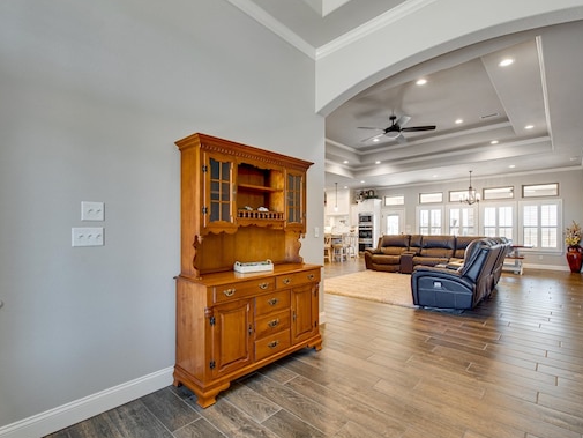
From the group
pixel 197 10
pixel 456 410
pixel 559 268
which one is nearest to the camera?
pixel 456 410

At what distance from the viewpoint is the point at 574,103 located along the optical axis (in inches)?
160

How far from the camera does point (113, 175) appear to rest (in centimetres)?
214

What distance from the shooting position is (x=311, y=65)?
381 cm

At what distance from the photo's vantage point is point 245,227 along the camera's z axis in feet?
9.66

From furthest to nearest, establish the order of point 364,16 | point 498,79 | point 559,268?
point 559,268
point 498,79
point 364,16

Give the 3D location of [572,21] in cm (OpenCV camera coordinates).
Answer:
(229, -161, 245)

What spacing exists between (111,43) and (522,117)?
638cm

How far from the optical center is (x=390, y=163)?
9.27m

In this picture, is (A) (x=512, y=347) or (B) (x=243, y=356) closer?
(B) (x=243, y=356)

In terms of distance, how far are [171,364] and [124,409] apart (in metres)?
0.43

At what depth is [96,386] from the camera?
6.66ft

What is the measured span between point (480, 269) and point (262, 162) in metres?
3.63

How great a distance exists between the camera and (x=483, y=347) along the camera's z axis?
3.09 meters

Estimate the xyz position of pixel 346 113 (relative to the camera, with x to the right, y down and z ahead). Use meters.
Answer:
(1.15, -2.16, 6.17)

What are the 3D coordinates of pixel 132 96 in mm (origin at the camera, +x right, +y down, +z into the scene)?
(-1194, -915, 2251)

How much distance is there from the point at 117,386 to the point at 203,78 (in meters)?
2.59

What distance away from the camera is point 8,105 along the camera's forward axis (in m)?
1.76

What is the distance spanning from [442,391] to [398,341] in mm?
988

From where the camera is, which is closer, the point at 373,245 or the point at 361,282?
the point at 361,282

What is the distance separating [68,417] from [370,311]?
11.9 feet

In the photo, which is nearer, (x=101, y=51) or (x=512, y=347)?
(x=101, y=51)

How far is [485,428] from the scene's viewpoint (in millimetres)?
1839
